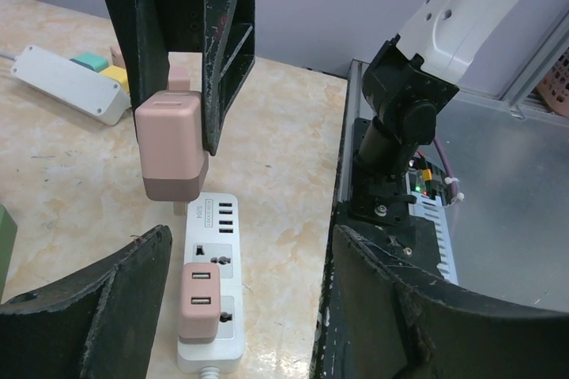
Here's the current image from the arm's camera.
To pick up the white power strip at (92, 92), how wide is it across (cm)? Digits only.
5.0
